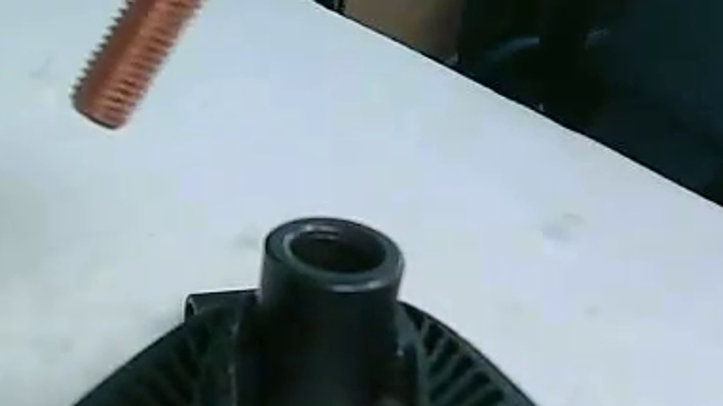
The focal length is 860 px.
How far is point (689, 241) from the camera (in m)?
0.399
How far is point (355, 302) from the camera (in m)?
0.115
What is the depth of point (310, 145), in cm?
40.7
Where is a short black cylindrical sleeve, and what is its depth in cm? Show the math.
Location: (327, 370)
Edges: (241, 345), (395, 371)
Span in the image = sqrt((395 - 241)^2 + (371 - 345)^2) = 156 px
Physical span ≈ 2.2 cm
Distance from the camera = focal length * physical span / span in the image = 860 * 2.2 / 156 = 12.1 cm
